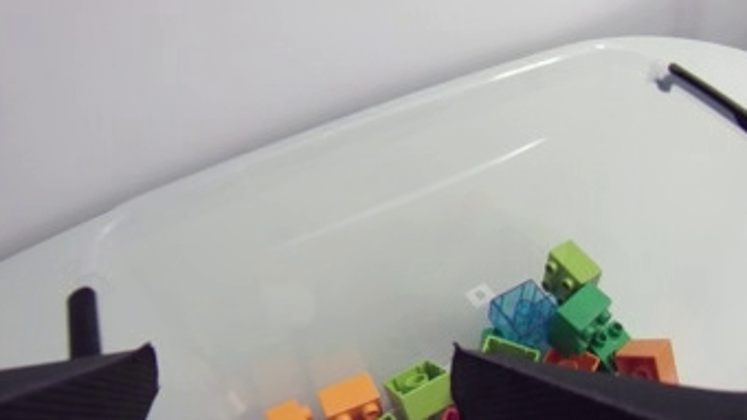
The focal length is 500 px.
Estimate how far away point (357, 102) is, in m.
0.54
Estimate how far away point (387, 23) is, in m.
0.49
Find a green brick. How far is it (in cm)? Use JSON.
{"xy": [418, 388], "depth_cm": 26.3}
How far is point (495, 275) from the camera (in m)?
0.27
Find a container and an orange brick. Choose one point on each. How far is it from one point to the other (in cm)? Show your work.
Container: at (306, 267), depth ≈ 21.6 cm
Orange brick: at (350, 401), depth ≈ 26.0 cm
Difference in the image plane ≈ 8.1 cm
Depth difference = 26.0 − 21.6 = 4.4 cm
Total distance = √(difference in the image plane² + depth difference²) = √(8.1² + 4.4²) = 9.2 cm
